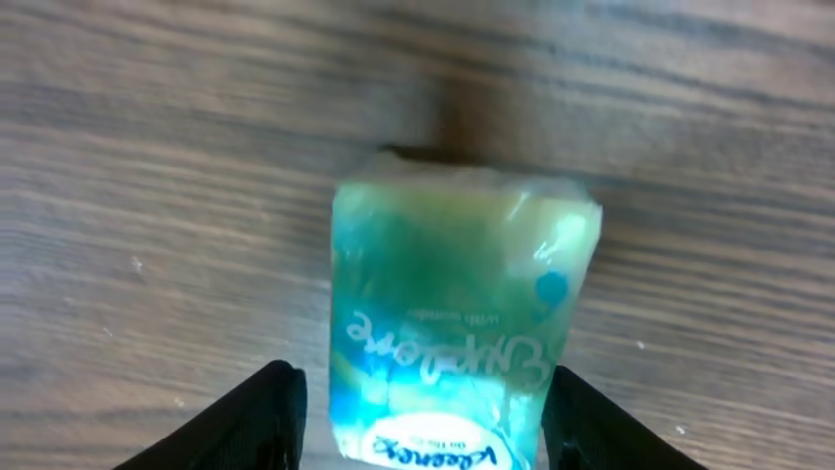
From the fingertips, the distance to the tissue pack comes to 2.8 cm.
